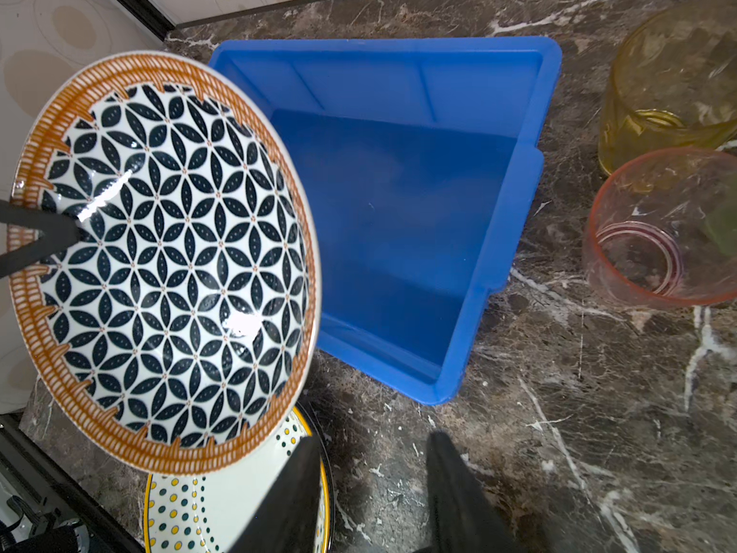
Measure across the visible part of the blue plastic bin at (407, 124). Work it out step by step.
True span ≈ 26.2 cm
Edges: (385, 40), (389, 385)
Span in the image = √((389 − 385)² + (385 − 40)²) = 345 px
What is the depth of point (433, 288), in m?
0.303
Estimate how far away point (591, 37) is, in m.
0.306
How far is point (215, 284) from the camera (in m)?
0.191
